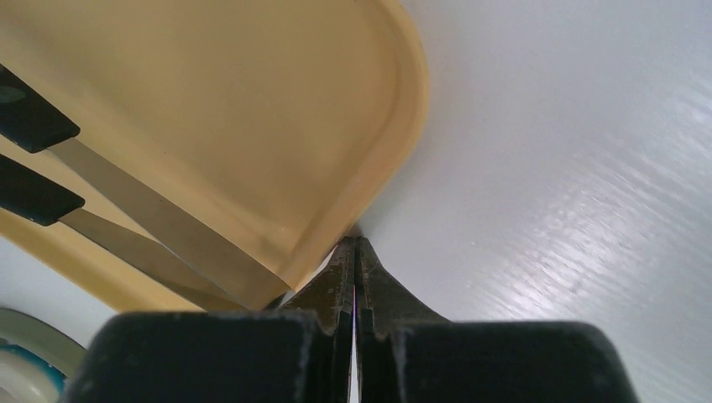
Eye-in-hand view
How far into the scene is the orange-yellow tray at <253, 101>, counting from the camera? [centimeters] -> 13.1 centimeters
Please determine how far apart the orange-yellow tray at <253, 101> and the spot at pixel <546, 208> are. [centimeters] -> 10.9 centimeters
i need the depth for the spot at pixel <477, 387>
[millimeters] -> 31 millimeters
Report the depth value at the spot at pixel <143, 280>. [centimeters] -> 21.0 centimeters
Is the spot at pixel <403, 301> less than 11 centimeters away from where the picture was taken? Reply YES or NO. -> YES
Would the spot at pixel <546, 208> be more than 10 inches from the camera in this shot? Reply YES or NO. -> NO
